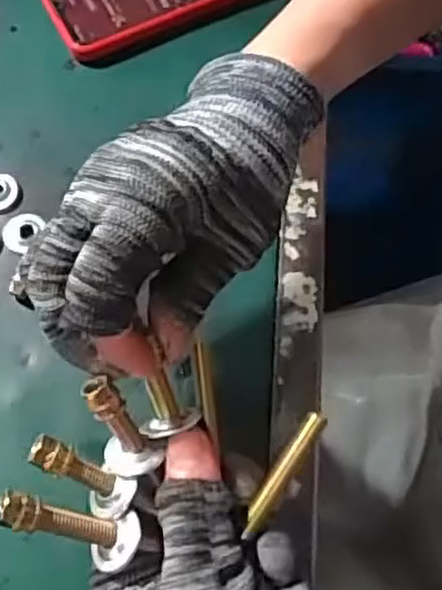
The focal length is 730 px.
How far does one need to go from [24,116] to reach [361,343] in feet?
0.822

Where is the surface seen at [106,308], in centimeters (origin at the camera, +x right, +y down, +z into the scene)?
(-3.4, 0.4, 21.2)

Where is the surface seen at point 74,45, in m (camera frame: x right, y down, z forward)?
(-0.080, -0.137, 0.388)

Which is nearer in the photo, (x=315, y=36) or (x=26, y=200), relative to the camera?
(x=315, y=36)

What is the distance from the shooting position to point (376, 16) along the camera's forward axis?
28.5 centimetres

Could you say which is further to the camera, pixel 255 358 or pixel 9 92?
pixel 9 92

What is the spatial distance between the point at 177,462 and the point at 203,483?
0.011 meters

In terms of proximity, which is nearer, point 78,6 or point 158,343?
point 158,343

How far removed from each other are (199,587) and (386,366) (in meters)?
0.268

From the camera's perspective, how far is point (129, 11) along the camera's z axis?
1.302ft

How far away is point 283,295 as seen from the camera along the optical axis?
340mm

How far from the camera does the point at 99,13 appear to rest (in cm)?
39.4

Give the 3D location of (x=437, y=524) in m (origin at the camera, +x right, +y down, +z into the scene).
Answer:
(0.113, 0.121, 0.412)

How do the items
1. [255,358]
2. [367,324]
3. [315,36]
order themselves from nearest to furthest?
[315,36] → [255,358] → [367,324]

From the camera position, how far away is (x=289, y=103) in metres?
0.256

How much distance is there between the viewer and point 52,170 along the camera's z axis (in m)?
0.365

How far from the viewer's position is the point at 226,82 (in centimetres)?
26.0

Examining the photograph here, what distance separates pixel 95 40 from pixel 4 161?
3.32 inches

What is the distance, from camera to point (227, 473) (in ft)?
0.845

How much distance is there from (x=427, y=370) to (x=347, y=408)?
0.172 ft

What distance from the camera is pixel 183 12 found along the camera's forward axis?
1.296 ft

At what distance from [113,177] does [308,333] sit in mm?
141

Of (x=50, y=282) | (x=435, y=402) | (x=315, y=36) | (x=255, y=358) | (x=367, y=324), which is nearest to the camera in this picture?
(x=50, y=282)
